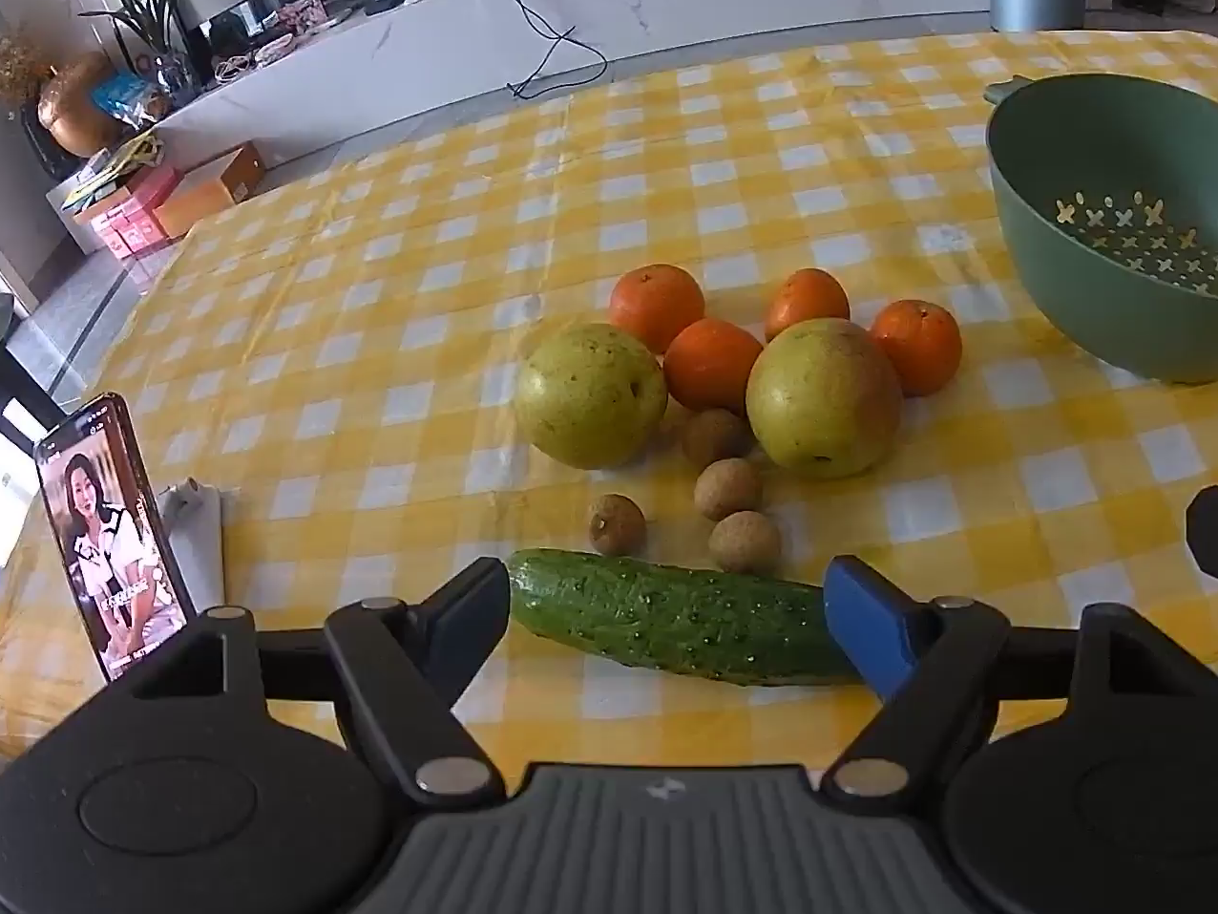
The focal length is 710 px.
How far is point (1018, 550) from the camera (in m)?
0.25
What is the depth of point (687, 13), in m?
1.60
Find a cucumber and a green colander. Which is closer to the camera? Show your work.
Cucumber: at (690, 622), depth ≈ 23.0 cm
Green colander: at (1167, 234), depth ≈ 34.4 cm
Compare the depths: 23.0 < 34.4
Closer to the camera: cucumber
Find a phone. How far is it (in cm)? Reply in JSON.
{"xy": [113, 540], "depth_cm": 26.9}
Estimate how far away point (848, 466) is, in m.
0.27
